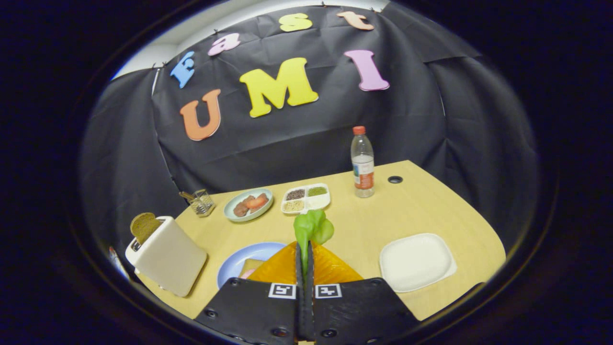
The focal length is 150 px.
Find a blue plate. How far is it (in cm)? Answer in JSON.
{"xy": [239, 261], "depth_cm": 27.0}
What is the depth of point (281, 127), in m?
0.727
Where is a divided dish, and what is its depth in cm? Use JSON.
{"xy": [306, 198], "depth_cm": 51.0}
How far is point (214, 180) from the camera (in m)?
0.828
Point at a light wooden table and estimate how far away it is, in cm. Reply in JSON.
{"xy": [383, 220], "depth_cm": 33.5}
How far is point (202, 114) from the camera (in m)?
0.665
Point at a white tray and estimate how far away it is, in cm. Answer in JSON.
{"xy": [415, 261], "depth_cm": 18.4}
